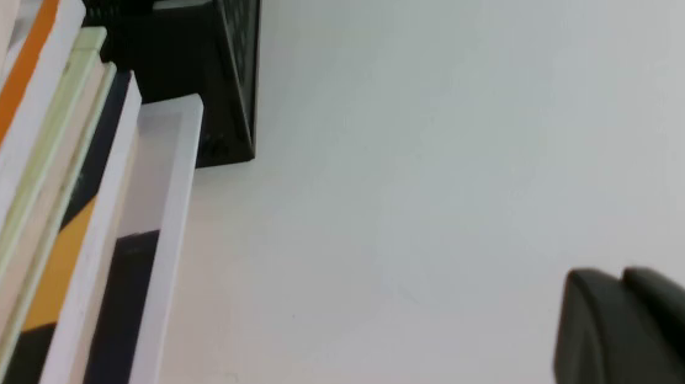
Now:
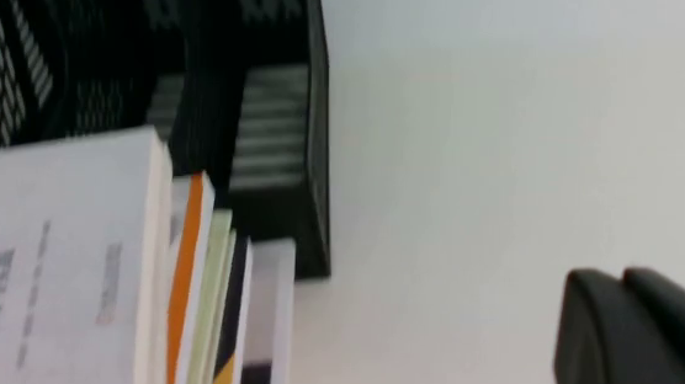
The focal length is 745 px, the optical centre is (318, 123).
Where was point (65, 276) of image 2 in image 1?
out of view
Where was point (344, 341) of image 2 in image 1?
[265, 224]
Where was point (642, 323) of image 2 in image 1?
on the gripper
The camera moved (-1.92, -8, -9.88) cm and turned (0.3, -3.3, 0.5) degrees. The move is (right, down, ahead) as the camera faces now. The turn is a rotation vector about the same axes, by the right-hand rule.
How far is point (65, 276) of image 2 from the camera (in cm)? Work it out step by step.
In image 1: out of view, so can't triangulate
Depth by eye ≈ 32.1 cm
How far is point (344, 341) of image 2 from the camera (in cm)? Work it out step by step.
In image 1: (265, 224)
Lens distortion: small
Corrected for the turn = (265, 224) rotated by (-0.3, 3.3, -0.5) degrees = (309, 228)
Shift in y = 228 − 341 = -113 px
Pixels from centre = 228 − 123 = 105 px
Depth = (focal length × move down − pixels from centre × move ahead) ÷ shift = (745 × (-8) − 105 × (-9.88)) ÷ (-113) = (-5960 − (-1037.4)) ÷ (-113) = -4922.6 ÷ (-113) = 43.6 cm
